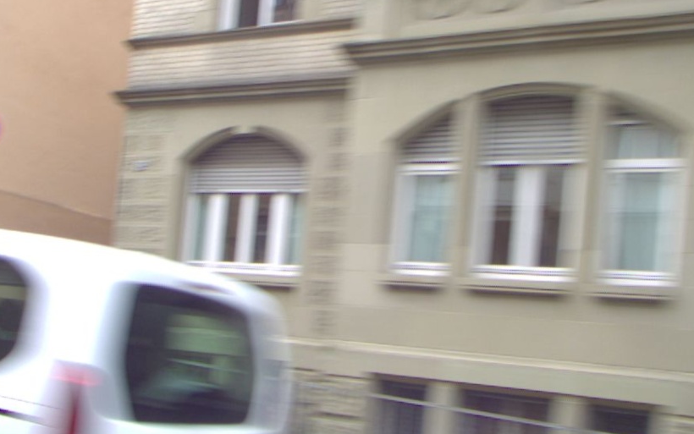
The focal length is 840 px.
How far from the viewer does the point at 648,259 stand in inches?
335

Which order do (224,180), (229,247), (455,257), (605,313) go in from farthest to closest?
1. (229,247)
2. (224,180)
3. (455,257)
4. (605,313)

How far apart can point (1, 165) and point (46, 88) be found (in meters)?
2.03

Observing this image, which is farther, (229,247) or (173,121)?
(229,247)

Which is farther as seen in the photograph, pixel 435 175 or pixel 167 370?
pixel 435 175

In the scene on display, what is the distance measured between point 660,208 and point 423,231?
2.57 m

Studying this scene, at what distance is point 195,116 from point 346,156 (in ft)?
8.23

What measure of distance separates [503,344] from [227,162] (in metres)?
5.23

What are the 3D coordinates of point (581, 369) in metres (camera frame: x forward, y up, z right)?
(8.14, -1.45, 2.32)

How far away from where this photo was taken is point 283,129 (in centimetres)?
1145

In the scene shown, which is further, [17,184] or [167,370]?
[17,184]

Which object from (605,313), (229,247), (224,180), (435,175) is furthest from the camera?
(229,247)

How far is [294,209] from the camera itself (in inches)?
457

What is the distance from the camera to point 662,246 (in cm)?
844

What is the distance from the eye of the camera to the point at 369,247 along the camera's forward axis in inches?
372

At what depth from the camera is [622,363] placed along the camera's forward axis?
7.99 m

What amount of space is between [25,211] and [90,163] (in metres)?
2.21

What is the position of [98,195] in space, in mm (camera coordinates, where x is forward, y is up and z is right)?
(18951, 439, -5608)

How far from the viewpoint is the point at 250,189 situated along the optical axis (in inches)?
466

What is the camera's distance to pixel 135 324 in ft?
11.5

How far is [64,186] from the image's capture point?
18.1m

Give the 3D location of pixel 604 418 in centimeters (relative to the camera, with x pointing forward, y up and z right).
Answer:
(817, -193, 257)

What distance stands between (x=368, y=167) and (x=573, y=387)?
3314mm
